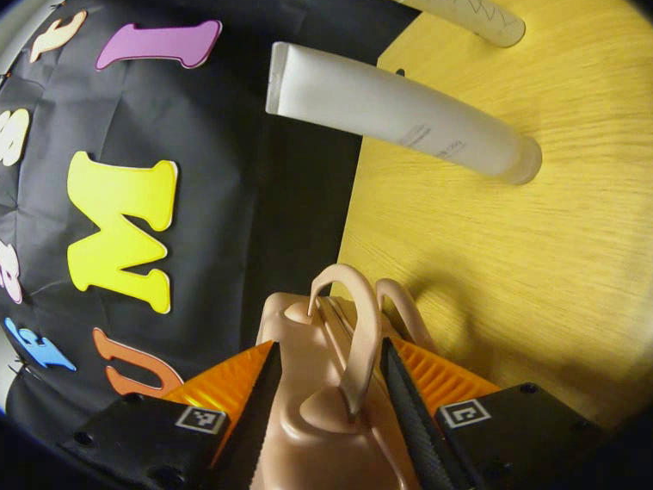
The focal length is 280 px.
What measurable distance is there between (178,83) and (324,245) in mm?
445

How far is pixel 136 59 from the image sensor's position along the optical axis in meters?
0.323

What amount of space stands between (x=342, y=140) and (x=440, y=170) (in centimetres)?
25.2

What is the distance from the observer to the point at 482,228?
190 millimetres

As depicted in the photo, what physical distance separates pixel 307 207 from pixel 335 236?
7.9 cm

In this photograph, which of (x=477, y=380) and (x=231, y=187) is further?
(x=231, y=187)

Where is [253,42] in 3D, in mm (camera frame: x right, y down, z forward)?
(-143, -425, 364)

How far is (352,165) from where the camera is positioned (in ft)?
1.536

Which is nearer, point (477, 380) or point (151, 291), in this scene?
point (477, 380)

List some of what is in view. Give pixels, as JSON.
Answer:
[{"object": "counter", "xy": [584, 230]}, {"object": "tube", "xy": [398, 119]}, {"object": "suitcase", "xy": [322, 437]}]

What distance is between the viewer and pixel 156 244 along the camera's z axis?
434 millimetres

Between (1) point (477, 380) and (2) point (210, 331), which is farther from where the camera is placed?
(2) point (210, 331)

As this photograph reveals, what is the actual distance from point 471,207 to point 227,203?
37.5cm

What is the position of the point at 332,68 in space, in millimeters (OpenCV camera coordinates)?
(2, -85, 94)

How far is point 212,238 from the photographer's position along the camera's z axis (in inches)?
17.62

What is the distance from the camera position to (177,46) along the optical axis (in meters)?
0.328

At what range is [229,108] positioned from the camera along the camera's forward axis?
394 mm

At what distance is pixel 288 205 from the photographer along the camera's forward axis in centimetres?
46.0
